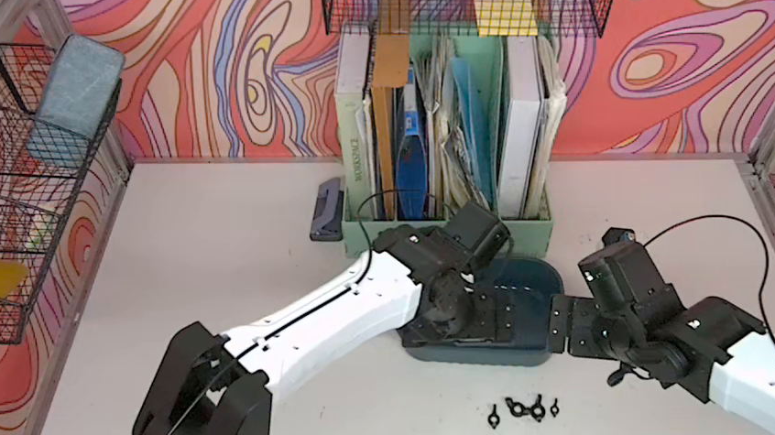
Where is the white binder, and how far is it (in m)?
(522, 96), 0.938 m
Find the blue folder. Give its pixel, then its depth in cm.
(412, 159), 97.8 cm
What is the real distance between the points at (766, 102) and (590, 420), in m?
0.669
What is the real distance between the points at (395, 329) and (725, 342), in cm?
28.0
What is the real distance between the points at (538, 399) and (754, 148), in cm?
68.8
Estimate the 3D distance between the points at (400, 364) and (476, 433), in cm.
14.6
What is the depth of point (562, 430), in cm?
91.6
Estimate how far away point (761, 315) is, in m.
0.577
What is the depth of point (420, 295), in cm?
60.6
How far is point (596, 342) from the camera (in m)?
0.736
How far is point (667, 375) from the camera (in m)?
0.580
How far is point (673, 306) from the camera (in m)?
0.635
